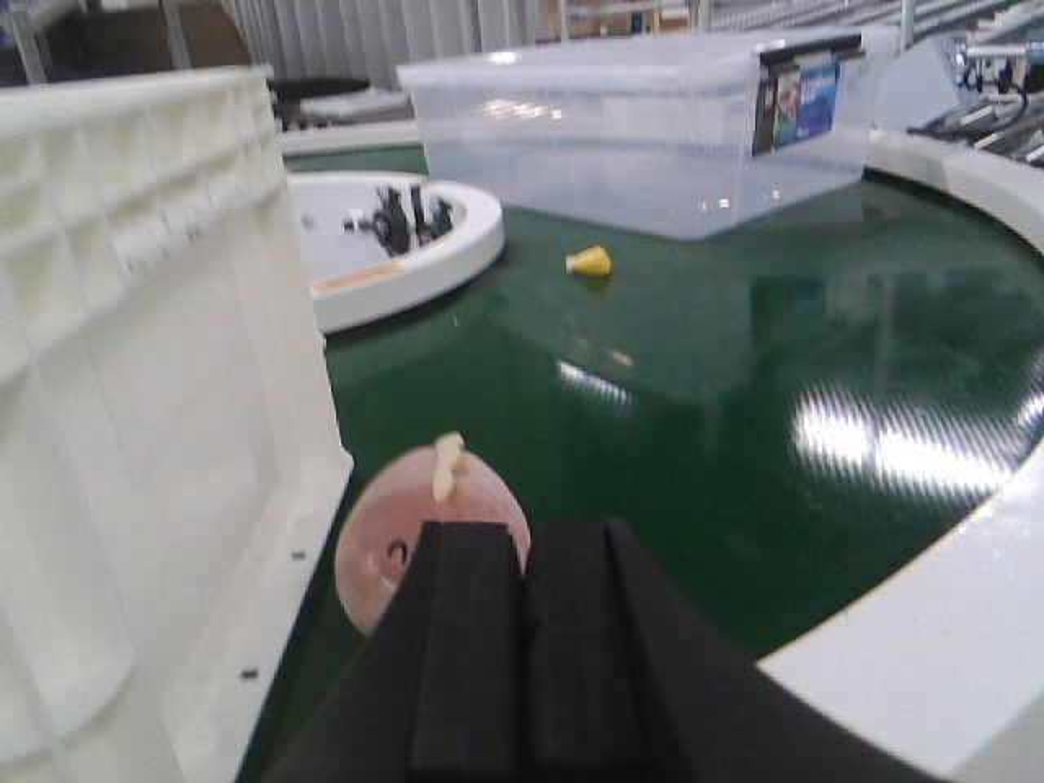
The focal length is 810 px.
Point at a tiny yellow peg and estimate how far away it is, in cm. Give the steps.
Position in the image: (588, 260)
Edge pixels: (565, 261), (610, 261)
Span in the image = 610 - 565 = 45 px
Physical span: about 4.7 cm
Depth = focal length * physical span / span in the image = 810 * 4.7 / 45 = 84.6 cm
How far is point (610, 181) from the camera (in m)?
0.934
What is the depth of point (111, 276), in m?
0.247
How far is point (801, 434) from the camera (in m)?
0.480
